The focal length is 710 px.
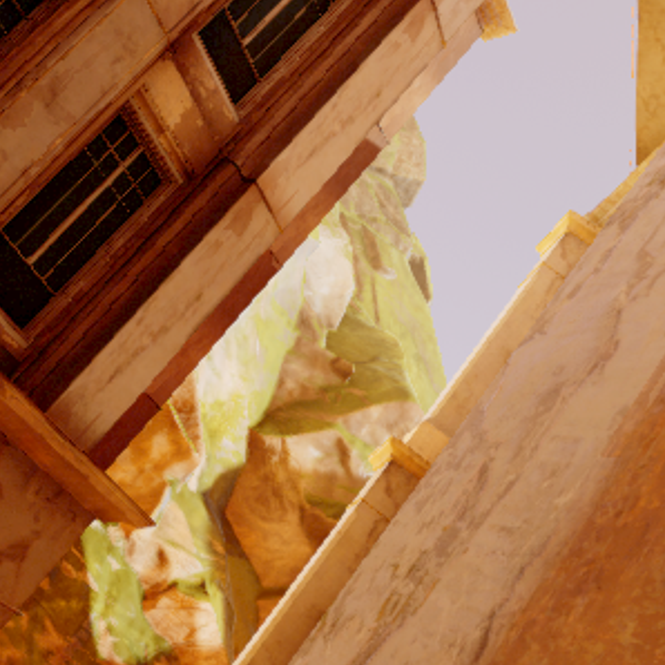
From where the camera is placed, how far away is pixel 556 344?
7402 millimetres

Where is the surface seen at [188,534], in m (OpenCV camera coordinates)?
(-3.68, 5.18, 17.37)

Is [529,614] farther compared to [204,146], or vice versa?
[204,146]

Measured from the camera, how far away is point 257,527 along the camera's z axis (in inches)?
832

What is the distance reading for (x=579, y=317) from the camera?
7512mm

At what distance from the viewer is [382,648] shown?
5501 mm

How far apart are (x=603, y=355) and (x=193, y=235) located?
4681 mm

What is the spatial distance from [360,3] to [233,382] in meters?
12.4

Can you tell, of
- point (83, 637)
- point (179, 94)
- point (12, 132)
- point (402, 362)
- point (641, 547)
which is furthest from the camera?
point (402, 362)

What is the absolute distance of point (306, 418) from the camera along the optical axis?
23525 mm

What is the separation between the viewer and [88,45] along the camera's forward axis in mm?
7251

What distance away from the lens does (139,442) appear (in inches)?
653

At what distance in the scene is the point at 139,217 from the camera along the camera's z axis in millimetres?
8427

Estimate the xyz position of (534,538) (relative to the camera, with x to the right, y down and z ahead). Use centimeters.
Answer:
(143, 153, 535)

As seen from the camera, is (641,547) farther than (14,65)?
No

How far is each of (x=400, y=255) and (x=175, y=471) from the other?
1018 inches

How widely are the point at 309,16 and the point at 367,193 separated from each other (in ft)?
105

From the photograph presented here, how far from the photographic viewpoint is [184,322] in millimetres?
8557

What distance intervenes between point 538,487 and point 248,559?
53.8 feet

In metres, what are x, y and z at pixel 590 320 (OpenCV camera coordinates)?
(2.35, -0.05, 7.32)

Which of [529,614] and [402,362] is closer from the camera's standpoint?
[529,614]

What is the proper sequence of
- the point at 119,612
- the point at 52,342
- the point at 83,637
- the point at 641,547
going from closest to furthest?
the point at 641,547 < the point at 52,342 < the point at 83,637 < the point at 119,612

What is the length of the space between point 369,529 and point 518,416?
792cm
